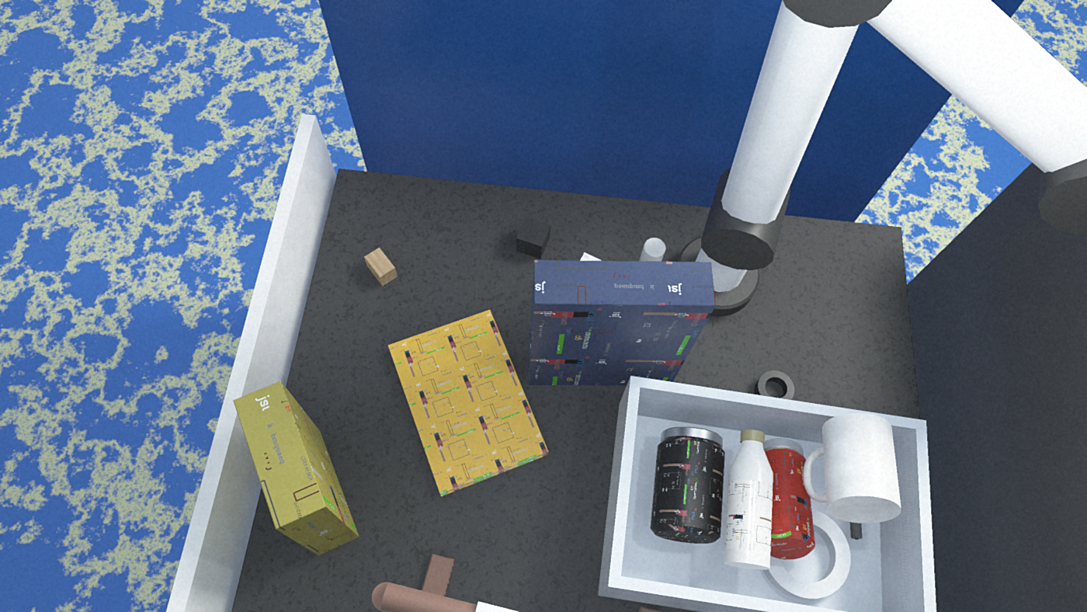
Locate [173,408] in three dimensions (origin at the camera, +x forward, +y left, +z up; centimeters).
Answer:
(193.5, 88.3, -24.6)

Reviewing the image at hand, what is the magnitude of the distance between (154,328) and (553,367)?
1349 millimetres

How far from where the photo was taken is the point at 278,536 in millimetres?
1060

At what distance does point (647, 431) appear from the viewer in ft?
3.722

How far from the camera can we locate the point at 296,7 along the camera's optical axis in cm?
246.3

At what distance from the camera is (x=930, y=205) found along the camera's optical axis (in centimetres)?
225.7

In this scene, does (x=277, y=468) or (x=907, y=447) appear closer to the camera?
(x=277, y=468)

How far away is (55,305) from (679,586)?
5.878 ft

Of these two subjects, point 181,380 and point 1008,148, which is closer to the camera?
point 181,380

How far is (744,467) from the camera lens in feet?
3.254

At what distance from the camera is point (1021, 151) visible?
2.500 ft

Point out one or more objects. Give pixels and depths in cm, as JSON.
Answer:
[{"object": "book", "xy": [467, 402], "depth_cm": 112.6}, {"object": "block", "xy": [533, 237], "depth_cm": 121.2}]

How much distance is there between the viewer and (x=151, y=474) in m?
1.869

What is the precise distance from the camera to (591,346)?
1.024m

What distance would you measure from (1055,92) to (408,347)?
0.819 m

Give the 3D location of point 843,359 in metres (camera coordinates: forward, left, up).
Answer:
(1.194, -0.442, -0.079)

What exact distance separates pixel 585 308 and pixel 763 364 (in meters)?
0.394

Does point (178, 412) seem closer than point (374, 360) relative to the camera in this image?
No
